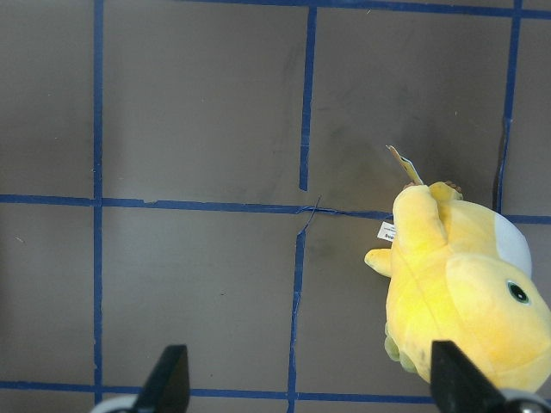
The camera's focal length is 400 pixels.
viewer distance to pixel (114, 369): 49.5cm
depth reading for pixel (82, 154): 46.9cm
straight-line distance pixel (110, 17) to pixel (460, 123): 42.1cm
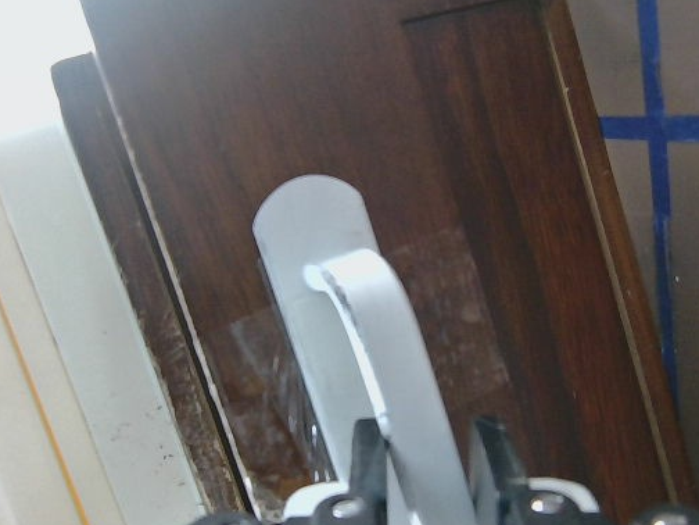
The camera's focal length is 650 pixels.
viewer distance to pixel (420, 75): 26.0cm
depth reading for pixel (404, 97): 20.3cm
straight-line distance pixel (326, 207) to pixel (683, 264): 16.5cm
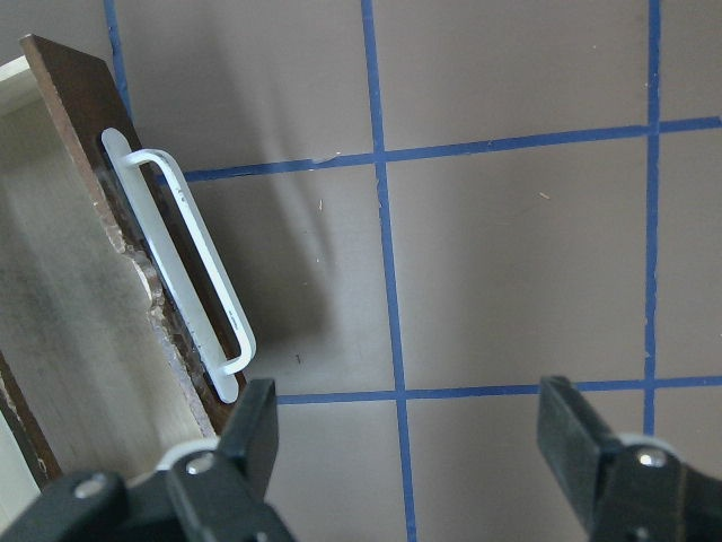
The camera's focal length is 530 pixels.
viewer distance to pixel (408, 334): 51.6cm
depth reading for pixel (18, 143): 39.0cm
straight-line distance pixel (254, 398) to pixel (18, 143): 36.5cm
